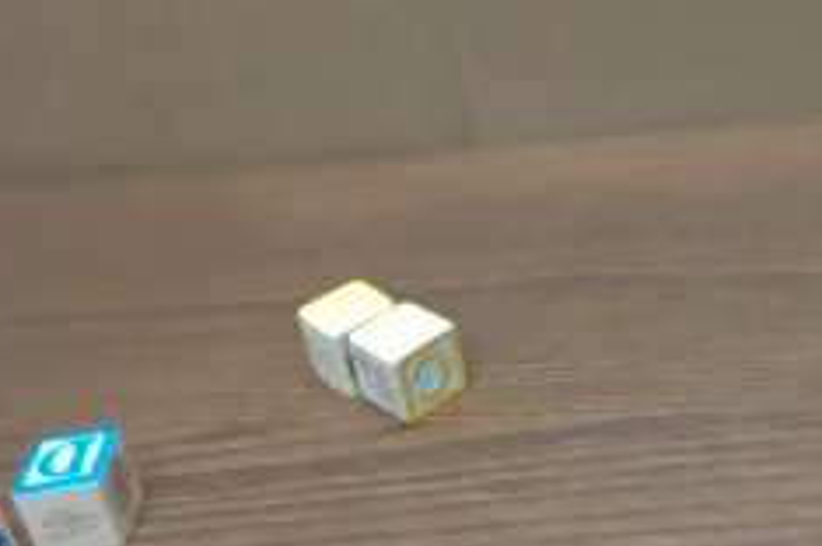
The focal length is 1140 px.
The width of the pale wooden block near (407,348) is 4 centimetres.
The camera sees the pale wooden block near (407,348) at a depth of 42 centimetres.
